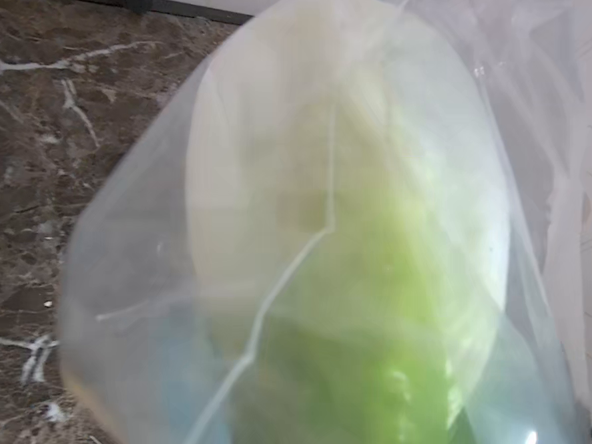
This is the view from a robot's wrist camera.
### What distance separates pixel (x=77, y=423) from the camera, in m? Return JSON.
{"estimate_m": 0.362}

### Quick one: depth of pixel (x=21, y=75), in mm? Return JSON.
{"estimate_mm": 444}

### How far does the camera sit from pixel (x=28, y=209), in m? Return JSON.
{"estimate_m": 0.403}

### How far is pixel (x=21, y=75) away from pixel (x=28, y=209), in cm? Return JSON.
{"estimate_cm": 12.5}

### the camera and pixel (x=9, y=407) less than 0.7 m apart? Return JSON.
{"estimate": true}

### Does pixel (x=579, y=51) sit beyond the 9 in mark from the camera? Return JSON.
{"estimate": true}

